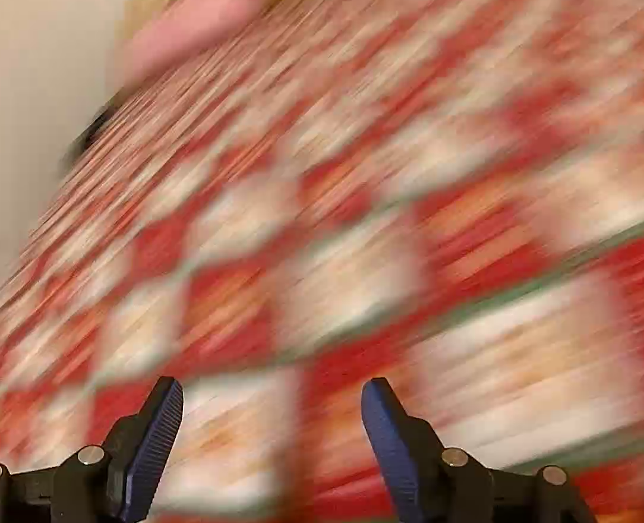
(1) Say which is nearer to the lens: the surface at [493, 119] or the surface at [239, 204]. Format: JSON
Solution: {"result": "surface at [493, 119]"}
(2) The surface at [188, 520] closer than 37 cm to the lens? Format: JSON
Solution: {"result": true}
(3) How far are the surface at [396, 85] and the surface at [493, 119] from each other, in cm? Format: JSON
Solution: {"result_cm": 14.2}
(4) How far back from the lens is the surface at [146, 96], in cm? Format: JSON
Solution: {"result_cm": 100.9}
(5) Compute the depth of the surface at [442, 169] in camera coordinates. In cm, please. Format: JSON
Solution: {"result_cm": 25.9}
